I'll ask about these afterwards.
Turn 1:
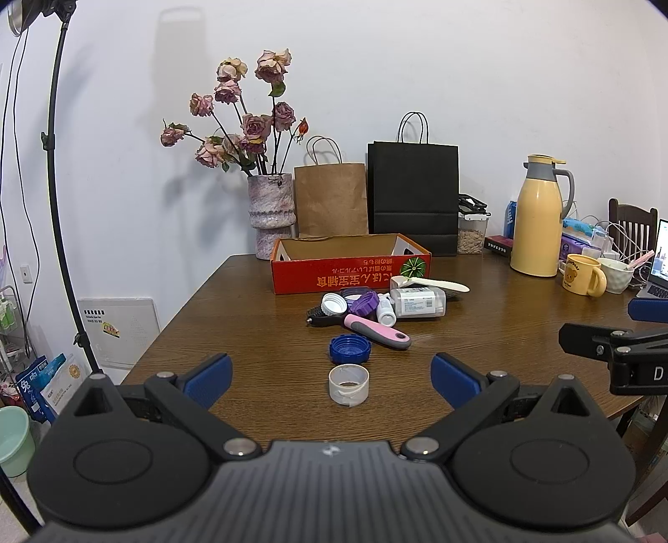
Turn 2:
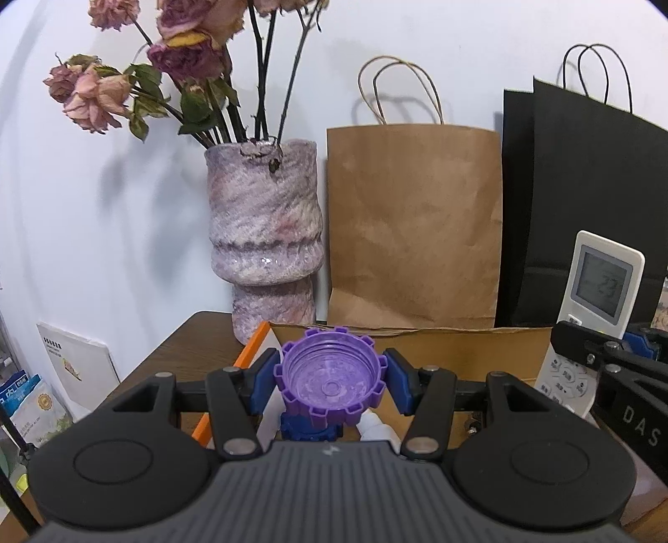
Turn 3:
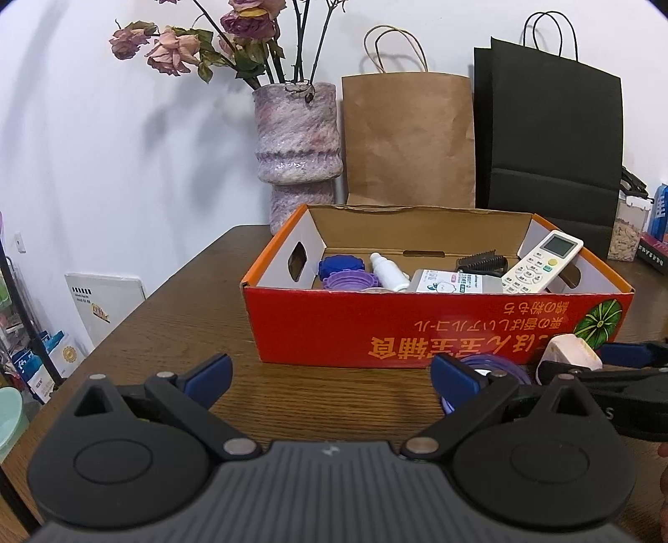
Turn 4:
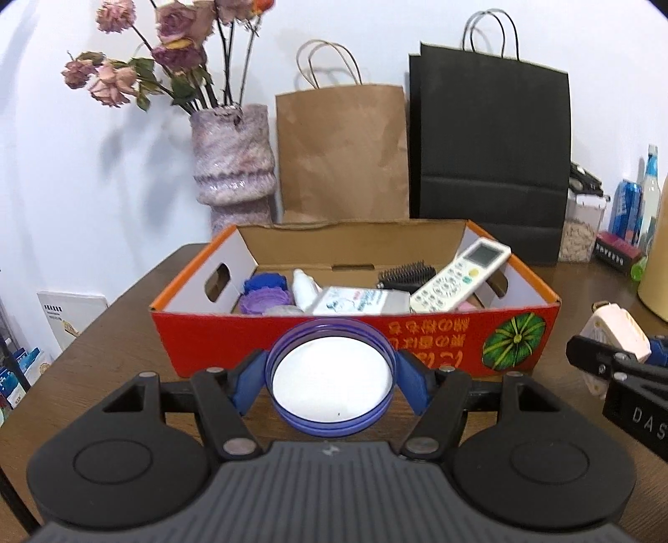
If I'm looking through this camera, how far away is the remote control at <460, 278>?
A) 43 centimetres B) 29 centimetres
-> B
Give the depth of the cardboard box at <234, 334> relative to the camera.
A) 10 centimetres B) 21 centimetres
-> B
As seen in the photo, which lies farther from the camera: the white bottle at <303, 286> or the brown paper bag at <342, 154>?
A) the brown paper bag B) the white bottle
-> A
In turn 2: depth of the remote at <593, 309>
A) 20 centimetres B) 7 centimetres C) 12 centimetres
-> C
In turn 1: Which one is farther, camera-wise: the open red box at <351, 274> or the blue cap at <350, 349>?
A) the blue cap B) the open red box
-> B
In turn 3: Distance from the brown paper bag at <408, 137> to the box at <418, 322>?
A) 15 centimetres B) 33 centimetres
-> B
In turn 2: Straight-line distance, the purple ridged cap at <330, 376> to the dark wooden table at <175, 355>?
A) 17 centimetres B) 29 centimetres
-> B
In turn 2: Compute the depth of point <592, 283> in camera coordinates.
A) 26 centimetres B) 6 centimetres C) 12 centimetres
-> C
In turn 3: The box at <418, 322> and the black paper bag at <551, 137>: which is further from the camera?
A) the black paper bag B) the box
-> A
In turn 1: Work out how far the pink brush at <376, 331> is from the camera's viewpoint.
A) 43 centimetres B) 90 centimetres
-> A
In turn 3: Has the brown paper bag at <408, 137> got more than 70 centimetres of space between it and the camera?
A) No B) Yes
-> A
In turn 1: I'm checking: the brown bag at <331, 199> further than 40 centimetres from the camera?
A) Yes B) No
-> A
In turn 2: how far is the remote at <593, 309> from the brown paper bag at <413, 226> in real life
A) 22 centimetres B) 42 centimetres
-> A
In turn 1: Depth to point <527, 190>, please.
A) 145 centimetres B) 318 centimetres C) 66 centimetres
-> C
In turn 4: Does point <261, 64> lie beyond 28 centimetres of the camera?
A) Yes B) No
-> A
